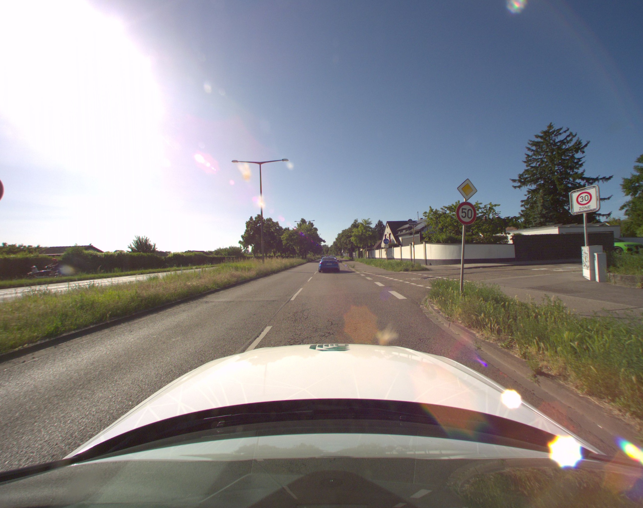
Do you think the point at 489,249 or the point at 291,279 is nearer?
the point at 291,279

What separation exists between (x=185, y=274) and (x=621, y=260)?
16971mm

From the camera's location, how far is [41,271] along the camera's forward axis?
20086mm

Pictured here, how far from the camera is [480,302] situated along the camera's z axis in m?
4.77

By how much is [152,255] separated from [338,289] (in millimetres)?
39460

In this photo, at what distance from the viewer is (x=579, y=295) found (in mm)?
6233

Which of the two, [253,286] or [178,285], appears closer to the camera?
[178,285]

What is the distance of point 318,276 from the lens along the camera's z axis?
17.1 metres

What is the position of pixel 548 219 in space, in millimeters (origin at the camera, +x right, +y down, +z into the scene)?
(34431, -4996, 37259)

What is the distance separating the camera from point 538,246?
705 inches

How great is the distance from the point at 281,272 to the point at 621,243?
29099 mm

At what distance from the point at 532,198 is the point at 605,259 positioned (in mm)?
45686

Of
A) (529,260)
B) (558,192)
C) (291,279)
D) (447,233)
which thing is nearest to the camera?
(291,279)

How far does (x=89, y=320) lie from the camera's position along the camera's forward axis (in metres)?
5.36

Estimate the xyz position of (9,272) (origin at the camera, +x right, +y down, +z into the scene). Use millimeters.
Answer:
(-27652, 1754, 21031)

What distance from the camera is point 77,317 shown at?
209 inches

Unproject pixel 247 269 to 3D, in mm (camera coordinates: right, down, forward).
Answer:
(-5838, 1199, 17850)

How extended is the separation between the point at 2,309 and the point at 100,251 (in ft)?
118

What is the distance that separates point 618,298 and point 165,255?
55588 millimetres

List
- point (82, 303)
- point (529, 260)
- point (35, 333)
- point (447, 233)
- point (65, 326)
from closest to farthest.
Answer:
1. point (35, 333)
2. point (65, 326)
3. point (82, 303)
4. point (529, 260)
5. point (447, 233)

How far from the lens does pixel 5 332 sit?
4.07 m

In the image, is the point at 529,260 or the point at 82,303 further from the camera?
the point at 529,260

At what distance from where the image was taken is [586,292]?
21.4ft
